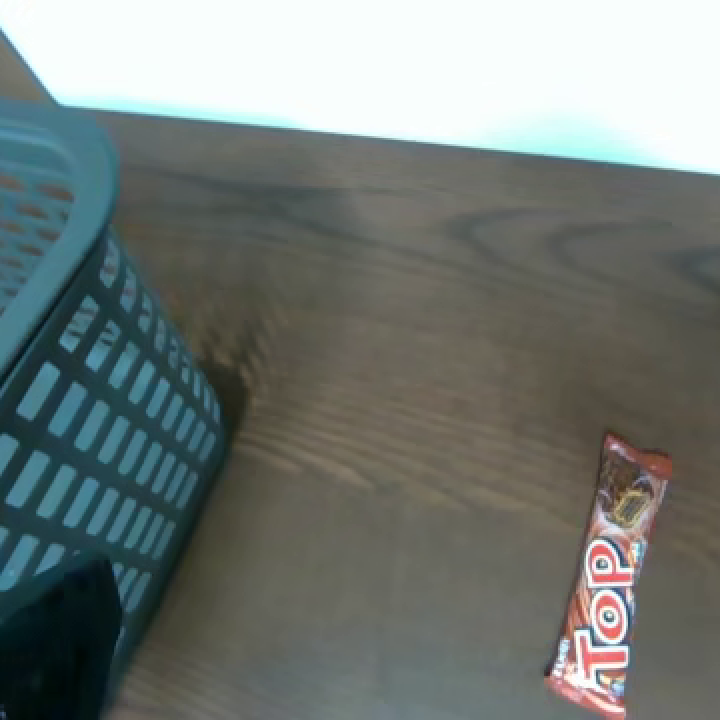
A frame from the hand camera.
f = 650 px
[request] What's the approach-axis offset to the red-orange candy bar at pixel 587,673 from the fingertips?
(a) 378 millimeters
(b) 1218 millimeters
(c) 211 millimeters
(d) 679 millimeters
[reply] c
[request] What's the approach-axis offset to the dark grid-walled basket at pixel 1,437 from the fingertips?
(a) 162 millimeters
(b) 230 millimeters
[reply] a
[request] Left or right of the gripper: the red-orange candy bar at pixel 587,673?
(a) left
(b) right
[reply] b
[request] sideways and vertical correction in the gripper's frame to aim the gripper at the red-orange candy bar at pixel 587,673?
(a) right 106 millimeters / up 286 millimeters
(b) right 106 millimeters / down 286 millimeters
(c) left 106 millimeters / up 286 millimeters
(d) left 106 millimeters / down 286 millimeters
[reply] b
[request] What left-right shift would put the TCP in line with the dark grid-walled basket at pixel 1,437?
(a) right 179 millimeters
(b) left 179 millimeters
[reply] b
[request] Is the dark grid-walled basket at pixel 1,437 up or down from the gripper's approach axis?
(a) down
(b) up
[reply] a
